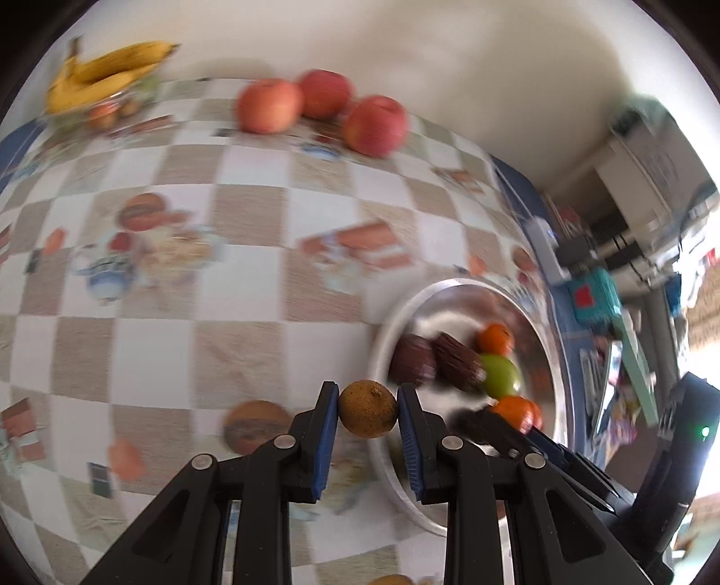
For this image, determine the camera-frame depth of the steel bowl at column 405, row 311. I'd say 7.9 in.
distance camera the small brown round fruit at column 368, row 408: Estimated at 4.2 in.
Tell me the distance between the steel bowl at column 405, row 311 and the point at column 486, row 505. Around 6.3 in, point to point.
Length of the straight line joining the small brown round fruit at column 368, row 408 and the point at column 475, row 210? roughly 12.8 in
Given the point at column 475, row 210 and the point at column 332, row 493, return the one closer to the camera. The point at column 332, row 493 is nearer the lens.
